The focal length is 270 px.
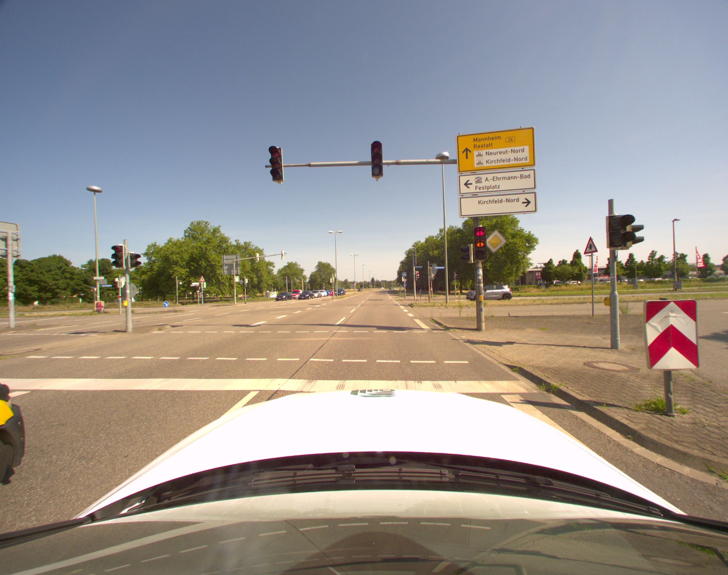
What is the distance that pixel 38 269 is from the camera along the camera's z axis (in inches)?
2131

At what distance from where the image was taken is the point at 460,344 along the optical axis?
7.20 m

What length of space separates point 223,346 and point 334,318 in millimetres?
6669

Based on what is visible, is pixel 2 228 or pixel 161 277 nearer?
pixel 2 228

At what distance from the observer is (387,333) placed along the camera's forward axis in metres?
9.02

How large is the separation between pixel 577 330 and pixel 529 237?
4077 centimetres

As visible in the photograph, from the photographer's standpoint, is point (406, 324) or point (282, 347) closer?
point (282, 347)

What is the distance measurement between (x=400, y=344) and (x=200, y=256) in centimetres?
5207

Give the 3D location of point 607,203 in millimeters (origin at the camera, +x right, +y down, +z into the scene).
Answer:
(5738, -1943, 6548)

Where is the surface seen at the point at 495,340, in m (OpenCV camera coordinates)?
(3.56, 1.53, 7.67)

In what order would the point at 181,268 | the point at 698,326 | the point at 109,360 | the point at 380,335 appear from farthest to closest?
the point at 181,268
the point at 698,326
the point at 380,335
the point at 109,360

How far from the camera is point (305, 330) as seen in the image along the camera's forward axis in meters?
10.1

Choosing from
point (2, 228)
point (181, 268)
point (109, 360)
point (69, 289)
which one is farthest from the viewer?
point (69, 289)

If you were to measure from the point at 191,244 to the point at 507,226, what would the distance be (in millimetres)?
56547

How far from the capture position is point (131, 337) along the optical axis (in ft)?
30.5

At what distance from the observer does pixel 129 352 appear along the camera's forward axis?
6.85m

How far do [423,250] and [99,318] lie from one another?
5783 cm

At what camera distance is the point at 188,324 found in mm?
12763

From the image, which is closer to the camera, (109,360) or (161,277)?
(109,360)

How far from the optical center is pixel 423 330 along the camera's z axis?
9560mm

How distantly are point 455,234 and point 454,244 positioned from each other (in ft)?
15.5

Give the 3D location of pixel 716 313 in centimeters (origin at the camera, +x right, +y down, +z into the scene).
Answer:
(1638, 129, 1282)

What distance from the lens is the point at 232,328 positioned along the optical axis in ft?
36.3
